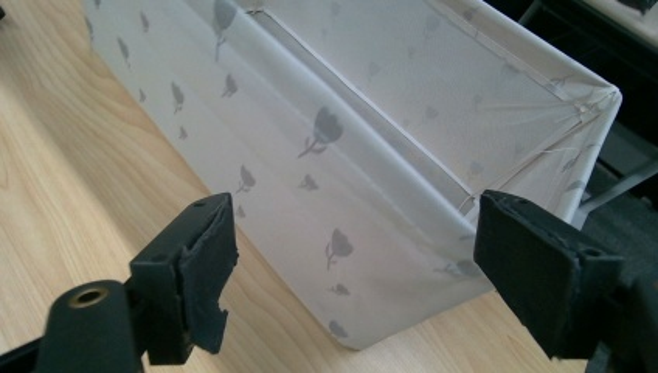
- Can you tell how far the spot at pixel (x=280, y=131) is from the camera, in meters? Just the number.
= 0.203
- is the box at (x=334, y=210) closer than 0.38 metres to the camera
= Yes
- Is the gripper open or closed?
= It's open.
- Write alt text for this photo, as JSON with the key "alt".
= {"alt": "A pale fabric-covered box with a grey floral print on a light wood-grain surface, seen between two black gripper fingers."}
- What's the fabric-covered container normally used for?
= It's normally used for storing and organising household items.
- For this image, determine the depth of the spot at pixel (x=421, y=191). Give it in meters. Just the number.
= 0.156
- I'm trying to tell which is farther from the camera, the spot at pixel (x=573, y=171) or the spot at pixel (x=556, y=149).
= spot at pixel (x=556, y=149)
